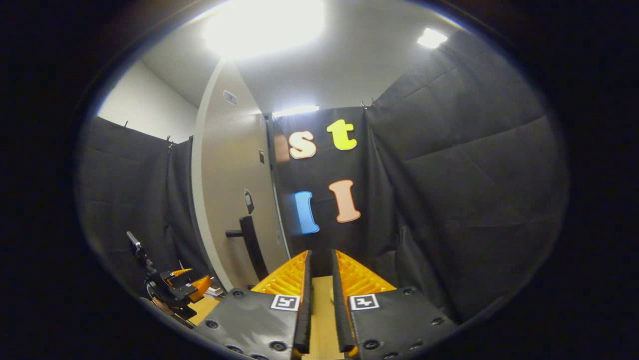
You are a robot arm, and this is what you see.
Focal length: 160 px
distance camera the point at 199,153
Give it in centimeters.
roughly 12.6 centimetres
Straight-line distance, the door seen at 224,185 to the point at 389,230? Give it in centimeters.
roughly 96.8 centimetres
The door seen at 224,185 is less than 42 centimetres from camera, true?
yes
